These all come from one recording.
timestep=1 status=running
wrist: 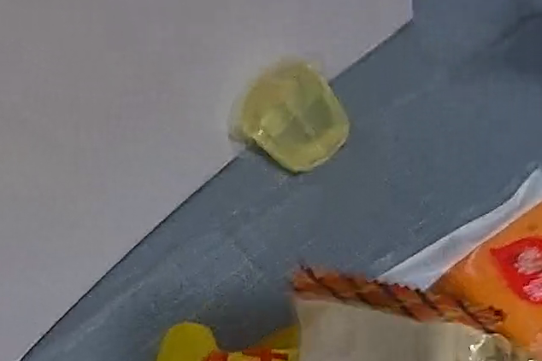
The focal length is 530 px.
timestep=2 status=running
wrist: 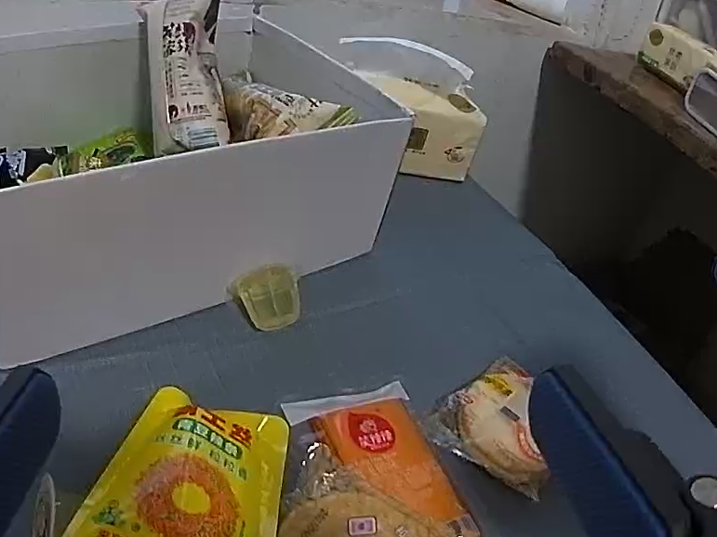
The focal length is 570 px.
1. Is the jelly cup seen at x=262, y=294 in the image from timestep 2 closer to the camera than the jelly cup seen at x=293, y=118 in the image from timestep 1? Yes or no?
No.
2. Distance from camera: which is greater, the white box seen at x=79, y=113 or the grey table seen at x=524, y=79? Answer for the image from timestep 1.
grey table
